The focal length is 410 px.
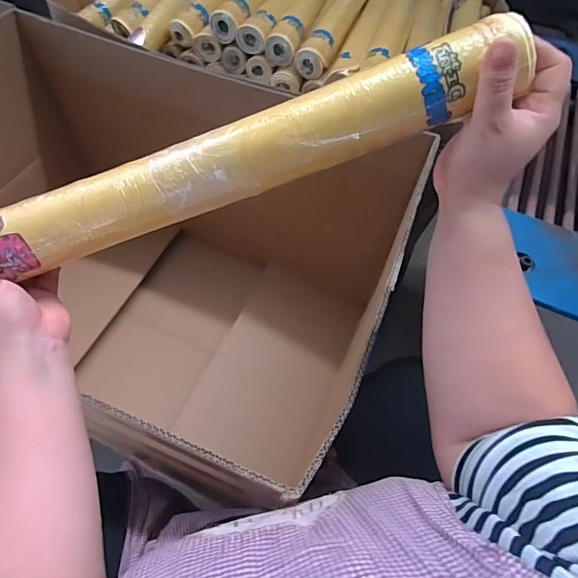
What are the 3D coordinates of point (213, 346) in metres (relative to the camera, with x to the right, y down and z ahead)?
(-0.206, 0.153, 1.115)

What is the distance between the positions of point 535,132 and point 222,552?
0.37 m

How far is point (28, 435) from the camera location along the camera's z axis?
329 mm

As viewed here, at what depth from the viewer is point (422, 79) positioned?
11.63 inches

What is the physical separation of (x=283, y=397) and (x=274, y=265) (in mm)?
369

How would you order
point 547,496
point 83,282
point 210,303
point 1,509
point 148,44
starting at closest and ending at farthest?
point 547,496
point 1,509
point 148,44
point 83,282
point 210,303

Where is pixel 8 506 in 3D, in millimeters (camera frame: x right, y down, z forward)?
(-211, 163, 312)

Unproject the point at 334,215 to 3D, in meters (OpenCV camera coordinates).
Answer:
(0.132, -0.213, 1.172)

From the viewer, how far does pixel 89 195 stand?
1.089 ft

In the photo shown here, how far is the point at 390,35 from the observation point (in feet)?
2.94

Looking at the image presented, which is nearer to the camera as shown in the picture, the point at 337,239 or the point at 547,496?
the point at 547,496

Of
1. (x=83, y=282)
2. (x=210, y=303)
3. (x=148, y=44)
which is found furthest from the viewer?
(x=210, y=303)

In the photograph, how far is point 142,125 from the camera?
3.561 feet

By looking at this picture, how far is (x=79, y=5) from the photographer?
0.97 metres

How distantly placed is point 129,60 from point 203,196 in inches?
34.27

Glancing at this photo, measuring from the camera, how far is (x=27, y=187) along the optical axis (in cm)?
100.9

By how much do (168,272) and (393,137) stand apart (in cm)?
99.8

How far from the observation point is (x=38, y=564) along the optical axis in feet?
1.00

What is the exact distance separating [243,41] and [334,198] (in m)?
0.47

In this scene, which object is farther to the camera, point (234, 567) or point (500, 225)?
point (500, 225)

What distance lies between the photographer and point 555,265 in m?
0.53

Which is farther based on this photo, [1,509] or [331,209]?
[331,209]

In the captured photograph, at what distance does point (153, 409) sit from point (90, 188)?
0.82 metres
